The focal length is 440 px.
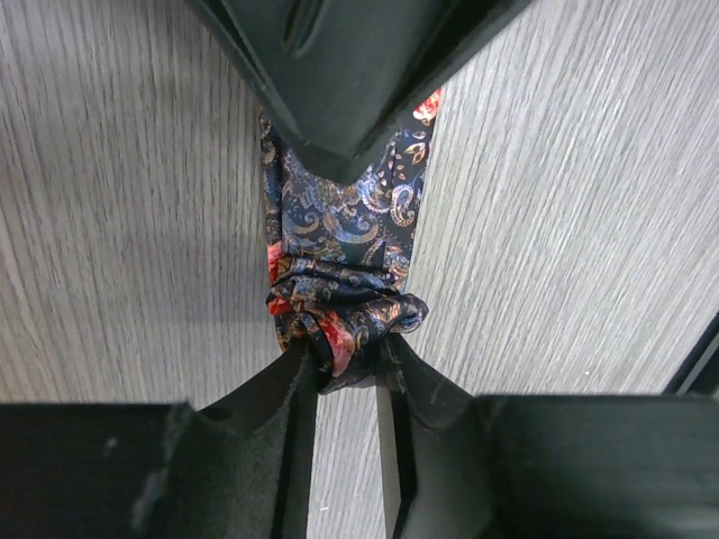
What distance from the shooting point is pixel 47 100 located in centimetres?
10.5

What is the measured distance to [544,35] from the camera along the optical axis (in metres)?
0.123

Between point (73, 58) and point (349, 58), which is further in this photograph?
point (73, 58)

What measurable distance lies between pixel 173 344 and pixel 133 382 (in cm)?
2.2

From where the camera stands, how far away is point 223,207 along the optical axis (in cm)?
12.8

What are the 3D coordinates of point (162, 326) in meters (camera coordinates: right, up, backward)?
(-0.065, -0.018, -0.144)

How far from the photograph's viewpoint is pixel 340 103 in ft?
0.264

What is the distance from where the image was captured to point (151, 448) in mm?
31

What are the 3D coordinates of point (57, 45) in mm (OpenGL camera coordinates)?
(-69, 52, -100)

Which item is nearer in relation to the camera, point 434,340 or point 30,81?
point 30,81

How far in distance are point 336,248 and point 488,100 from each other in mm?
62

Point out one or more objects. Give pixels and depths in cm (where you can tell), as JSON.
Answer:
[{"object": "tie", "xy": [340, 230]}, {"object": "table", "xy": [135, 168], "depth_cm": 11.7}]

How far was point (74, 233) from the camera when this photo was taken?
0.122 m

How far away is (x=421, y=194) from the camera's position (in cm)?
14.1

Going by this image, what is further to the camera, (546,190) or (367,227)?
(546,190)

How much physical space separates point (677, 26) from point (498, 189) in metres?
0.069

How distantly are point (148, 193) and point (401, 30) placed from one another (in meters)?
0.086

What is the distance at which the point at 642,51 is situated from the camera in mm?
132
